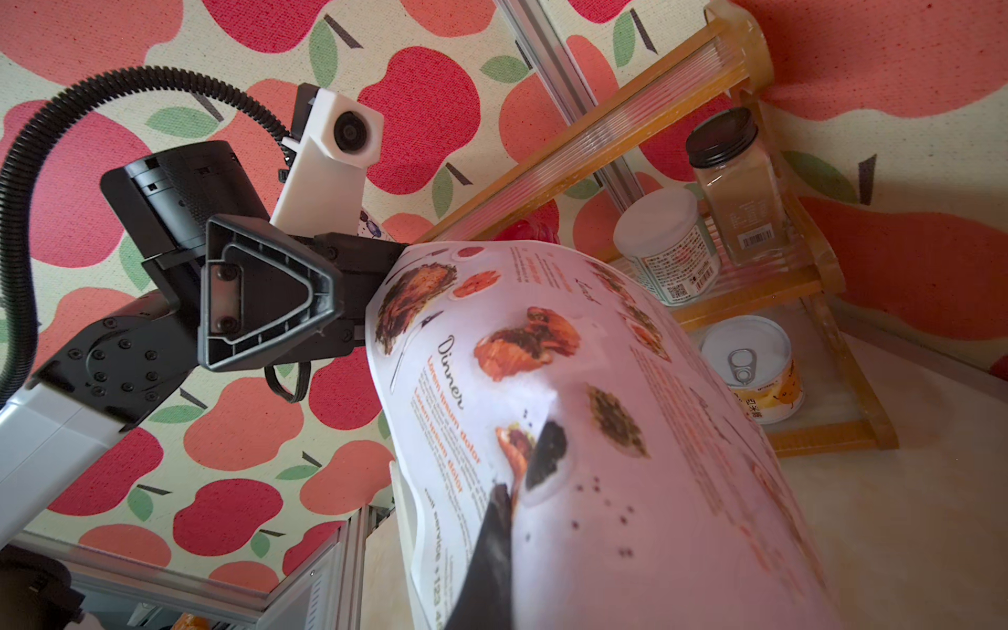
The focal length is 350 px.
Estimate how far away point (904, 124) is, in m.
0.232
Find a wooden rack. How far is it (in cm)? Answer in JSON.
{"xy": [733, 46], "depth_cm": 22.1}
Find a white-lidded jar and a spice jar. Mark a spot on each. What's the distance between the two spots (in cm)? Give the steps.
White-lidded jar: at (659, 237), depth ≈ 27.5 cm
Spice jar: at (730, 160), depth ≈ 24.1 cm
Gap across the image ≈ 5.4 cm
Depth gap = 27.5 − 24.1 = 3.4 cm
Straight-line distance = √(gap across the image² + depth gap²) = √(5.4² + 3.4²) = 6.4 cm
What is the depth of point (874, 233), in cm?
29.9
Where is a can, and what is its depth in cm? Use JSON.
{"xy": [747, 346], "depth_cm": 32.7}
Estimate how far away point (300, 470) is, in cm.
63.5
